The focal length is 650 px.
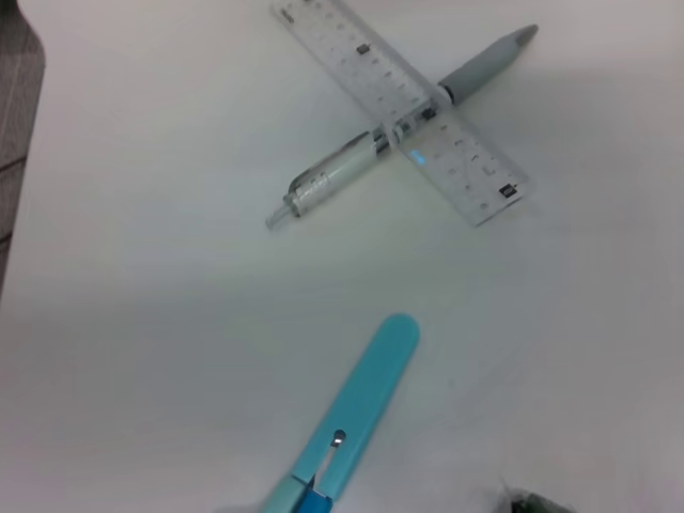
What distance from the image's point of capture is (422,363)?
23.2 centimetres

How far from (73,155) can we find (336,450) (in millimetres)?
174

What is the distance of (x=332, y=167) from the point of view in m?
0.26

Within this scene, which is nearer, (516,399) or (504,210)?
(516,399)

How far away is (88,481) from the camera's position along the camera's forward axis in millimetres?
224

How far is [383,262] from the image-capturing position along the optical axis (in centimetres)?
25.1

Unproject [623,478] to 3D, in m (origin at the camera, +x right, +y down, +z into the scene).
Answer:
(0.088, 0.071, 0.211)

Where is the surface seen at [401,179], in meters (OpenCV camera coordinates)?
(0.022, -0.033, 0.267)

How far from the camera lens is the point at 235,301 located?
0.25 m

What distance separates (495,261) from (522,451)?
0.07 metres

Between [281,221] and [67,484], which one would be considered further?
[281,221]

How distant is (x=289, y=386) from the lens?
233 millimetres

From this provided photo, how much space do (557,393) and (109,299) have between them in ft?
0.56

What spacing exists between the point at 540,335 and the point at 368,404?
67 mm

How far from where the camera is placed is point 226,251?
0.26m

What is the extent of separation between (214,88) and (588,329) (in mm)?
191

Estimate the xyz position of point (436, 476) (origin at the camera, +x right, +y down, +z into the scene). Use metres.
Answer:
(0.029, 0.072, 0.215)

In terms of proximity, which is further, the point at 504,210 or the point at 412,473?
the point at 504,210

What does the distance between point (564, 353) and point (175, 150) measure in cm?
18.0

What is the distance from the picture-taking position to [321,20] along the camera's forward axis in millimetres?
309

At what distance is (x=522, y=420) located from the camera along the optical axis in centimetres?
22.1
